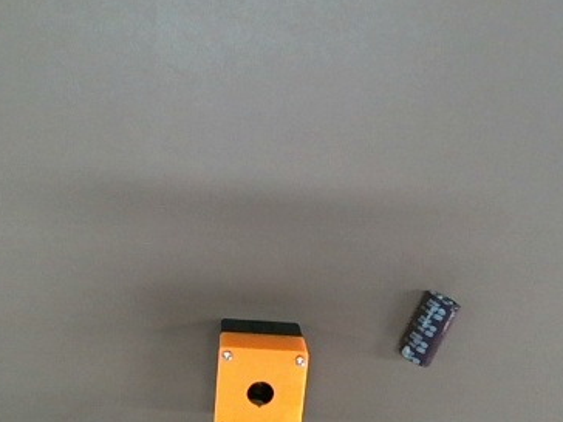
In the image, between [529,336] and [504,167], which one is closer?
[504,167]

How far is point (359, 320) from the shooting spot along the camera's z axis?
53.6cm

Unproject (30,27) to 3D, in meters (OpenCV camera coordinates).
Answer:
(-0.196, -0.144, 0.465)

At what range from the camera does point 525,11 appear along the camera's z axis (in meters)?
0.493

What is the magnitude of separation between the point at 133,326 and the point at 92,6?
0.878ft

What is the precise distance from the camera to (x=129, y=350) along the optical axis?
0.525 m

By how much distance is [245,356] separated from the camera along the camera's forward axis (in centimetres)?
47.2

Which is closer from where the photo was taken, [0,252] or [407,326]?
[0,252]

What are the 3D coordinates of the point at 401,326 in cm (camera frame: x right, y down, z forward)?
(10.8, 10.5, 54.1)

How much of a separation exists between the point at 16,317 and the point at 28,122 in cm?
17.1

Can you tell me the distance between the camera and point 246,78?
19.13 inches

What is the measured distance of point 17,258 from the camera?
501 mm

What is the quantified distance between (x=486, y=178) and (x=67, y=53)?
0.360 meters

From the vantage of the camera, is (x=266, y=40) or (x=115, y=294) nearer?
(x=266, y=40)

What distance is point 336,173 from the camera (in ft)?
1.665

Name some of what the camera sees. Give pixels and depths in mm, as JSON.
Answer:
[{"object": "black cylinder", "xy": [429, 328], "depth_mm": 521}, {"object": "orange cube", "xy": [263, 388], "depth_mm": 501}]

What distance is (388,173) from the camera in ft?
1.677

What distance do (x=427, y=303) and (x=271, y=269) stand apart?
0.140m
